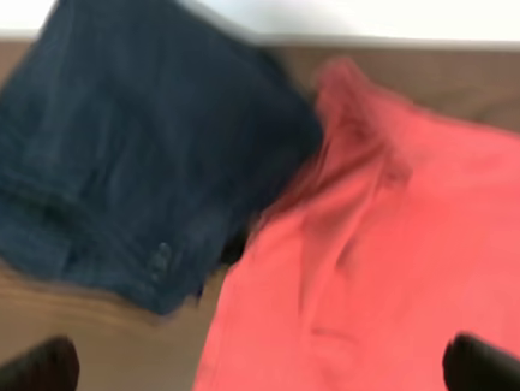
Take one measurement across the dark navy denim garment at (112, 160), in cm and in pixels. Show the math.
Actual size: about 26.9 cm
Opposite edges: (22, 272), (218, 30)
Size in pixels = sqrt((218 - 22)^2 + (272 - 30)^2) = 311 px
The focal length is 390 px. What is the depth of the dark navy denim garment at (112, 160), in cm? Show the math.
Distance = focal length * actual size / size in pixels = 390 * 26.9 / 311 = 33.7 cm
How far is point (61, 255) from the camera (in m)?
0.299
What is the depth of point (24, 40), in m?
0.501
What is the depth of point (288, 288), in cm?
39.2
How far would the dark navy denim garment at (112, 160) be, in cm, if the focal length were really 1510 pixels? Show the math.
Distance = focal length * actual size / size in pixels = 1510 * 26.9 / 311 = 130.6 cm
